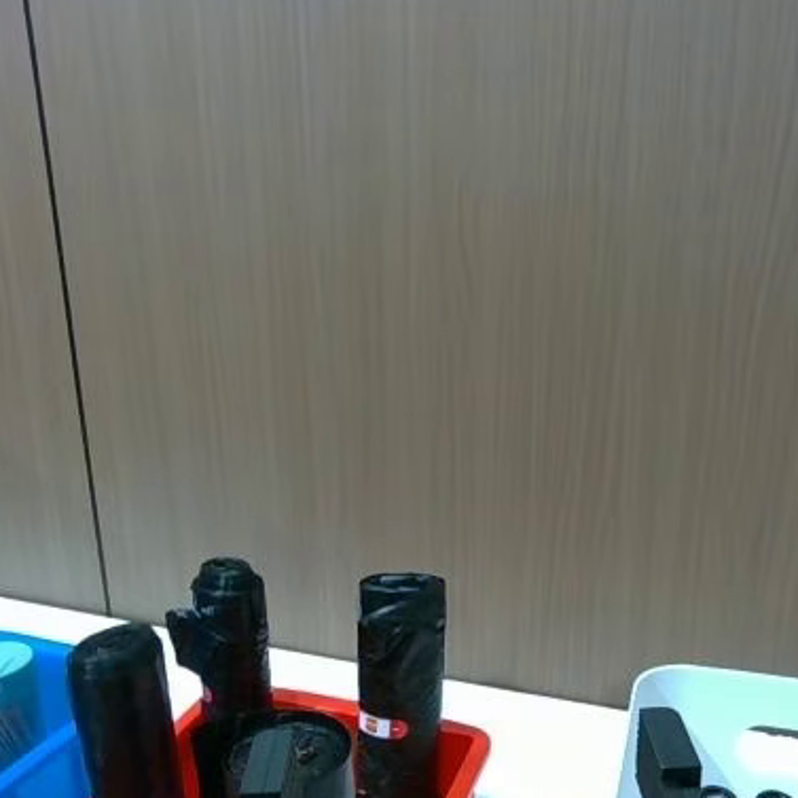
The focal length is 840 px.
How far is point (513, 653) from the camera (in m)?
0.636
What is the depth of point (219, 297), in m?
0.622
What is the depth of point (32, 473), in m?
0.725
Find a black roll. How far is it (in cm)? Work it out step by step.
Pixel: (403, 610)
Edge pixels: (361, 723), (437, 724)
Size in pixels = √((437 − 361)² + (724 − 723)²) = 76 px
Real size ≈ 4.0 cm
Distance from the camera = focal length × real size / size in pixels = 840 × 4.0 / 76 = 44.2 cm
